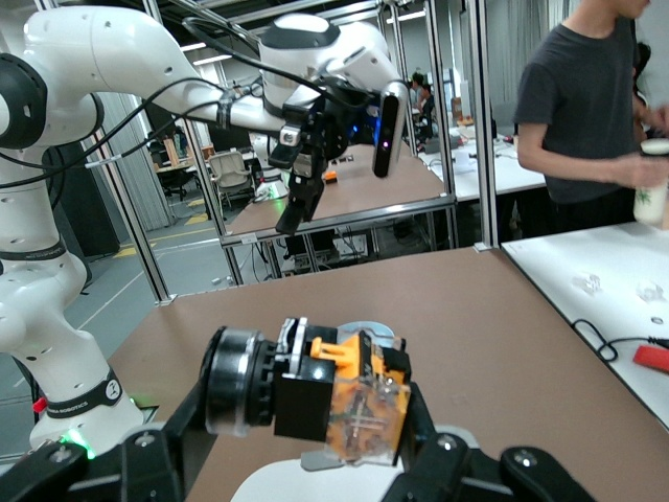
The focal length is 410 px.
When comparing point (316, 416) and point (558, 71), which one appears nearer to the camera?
point (316, 416)

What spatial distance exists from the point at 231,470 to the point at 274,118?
0.59m

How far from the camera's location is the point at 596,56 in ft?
3.90

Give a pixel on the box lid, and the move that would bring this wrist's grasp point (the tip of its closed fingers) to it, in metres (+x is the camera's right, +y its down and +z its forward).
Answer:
[314, 483], offset (-0.016, 0.207, 0.300)

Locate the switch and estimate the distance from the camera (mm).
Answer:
(340, 403), 124 mm

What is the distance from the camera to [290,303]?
4.074 ft

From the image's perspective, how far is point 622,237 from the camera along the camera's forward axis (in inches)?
48.00

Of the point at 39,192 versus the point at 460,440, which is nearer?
the point at 460,440

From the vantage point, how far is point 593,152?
4.226 feet

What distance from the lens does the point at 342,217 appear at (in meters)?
2.03

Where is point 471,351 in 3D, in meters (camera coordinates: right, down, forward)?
(0.291, 0.214, 0.872)

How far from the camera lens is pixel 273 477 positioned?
1.584 ft

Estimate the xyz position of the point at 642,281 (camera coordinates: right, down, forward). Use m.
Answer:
(0.751, 0.072, 0.986)

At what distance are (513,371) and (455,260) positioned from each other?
54.5 cm

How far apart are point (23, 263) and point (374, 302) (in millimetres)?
800

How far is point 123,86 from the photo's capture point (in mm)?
499

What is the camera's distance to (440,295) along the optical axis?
1111 mm

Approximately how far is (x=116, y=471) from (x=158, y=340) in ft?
3.92

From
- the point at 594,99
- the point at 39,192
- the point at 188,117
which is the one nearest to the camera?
the point at 188,117
